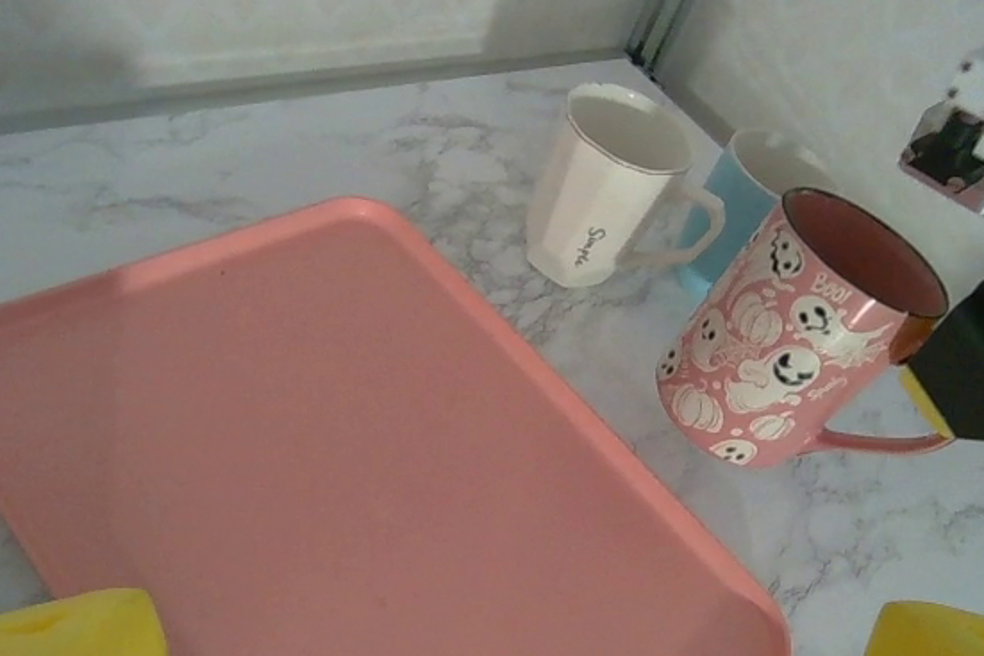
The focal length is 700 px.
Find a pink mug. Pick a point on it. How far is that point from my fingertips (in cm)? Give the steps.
Where the fingertips would meet: pixel (515, 633), depth ≈ 9.5 cm
Pink mug: pixel (777, 338), depth ≈ 30.6 cm
Ahead = object depth - fingertip depth = 30.6 - 9.5 = 21.1 cm
Right of the fingertips ≈ 11.7 cm
Down from the fingertips ≈ -6.3 cm
Total distance = √(ahead² + right² + down²) = √(21.1² + 11.7² + (-6.3)²) = 24.9 cm
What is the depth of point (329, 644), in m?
0.304
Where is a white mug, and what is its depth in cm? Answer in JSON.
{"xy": [604, 206], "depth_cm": 41.1}
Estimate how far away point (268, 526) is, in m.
0.325
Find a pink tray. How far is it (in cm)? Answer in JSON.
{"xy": [350, 508], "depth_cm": 34.3}
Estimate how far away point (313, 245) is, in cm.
42.9
